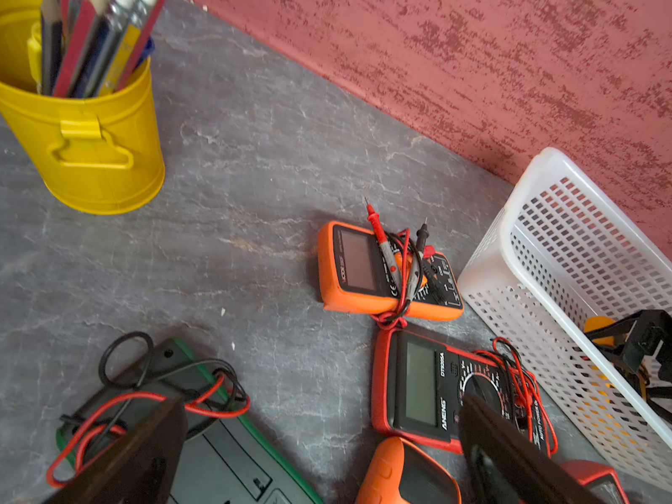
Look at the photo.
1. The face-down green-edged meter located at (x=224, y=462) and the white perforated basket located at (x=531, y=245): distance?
0.492 m
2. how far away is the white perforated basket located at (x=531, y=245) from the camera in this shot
0.464 m
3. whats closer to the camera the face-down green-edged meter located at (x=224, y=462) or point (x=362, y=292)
the face-down green-edged meter located at (x=224, y=462)
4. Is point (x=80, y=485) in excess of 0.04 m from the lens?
yes
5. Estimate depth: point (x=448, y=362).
0.284 m
